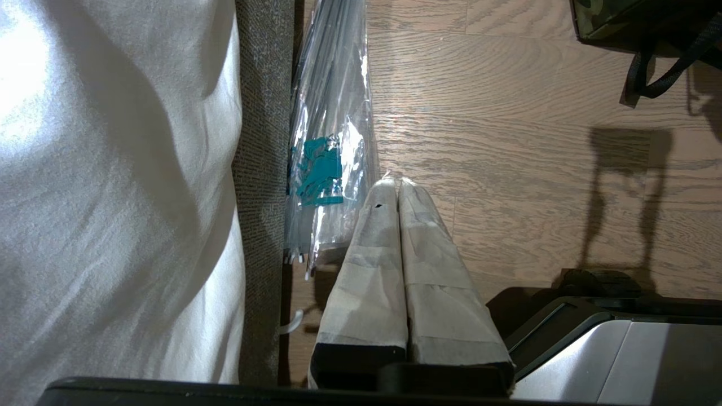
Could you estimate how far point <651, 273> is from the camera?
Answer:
24.1 in
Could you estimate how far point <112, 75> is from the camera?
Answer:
6.0 in
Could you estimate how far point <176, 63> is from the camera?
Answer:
8.0 in
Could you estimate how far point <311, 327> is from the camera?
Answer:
24.2 in
